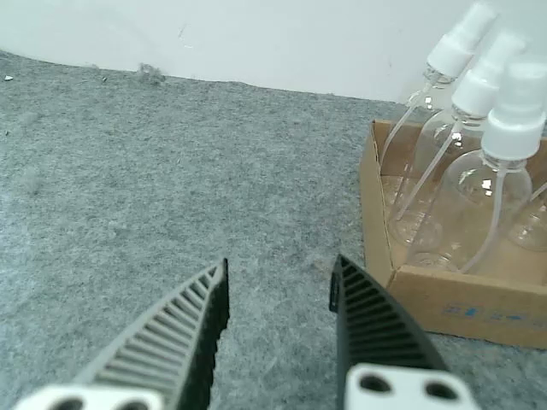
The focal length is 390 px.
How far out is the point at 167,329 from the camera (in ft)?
0.308

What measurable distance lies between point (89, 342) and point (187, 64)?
0.362 m

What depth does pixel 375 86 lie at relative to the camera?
0.457 metres

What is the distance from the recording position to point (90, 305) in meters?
0.252

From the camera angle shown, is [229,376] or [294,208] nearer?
[229,376]

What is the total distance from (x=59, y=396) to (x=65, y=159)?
0.343 meters

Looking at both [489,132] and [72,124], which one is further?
[72,124]

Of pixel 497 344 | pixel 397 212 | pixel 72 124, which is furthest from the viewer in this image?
pixel 72 124

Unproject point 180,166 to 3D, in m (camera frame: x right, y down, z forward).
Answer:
(-0.086, -0.038, 0.361)

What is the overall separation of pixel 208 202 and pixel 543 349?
0.829 feet

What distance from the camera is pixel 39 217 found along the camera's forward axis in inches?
12.13

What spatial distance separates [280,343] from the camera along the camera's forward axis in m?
0.237

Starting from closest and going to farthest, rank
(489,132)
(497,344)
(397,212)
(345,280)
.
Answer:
(345,280) < (489,132) < (497,344) < (397,212)

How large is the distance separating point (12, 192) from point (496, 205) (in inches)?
14.19

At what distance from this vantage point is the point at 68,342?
0.233 meters

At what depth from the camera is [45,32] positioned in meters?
0.489

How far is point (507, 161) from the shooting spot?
18.7cm

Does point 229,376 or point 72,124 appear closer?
point 229,376

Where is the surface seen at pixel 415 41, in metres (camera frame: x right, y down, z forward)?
(0.154, -0.178, 0.415)

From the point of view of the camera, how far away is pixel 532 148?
180 millimetres

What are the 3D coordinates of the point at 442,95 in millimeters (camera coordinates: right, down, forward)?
(112, -74, 255)

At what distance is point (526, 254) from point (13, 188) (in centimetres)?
41.8

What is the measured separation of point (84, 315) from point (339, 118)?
0.324 meters
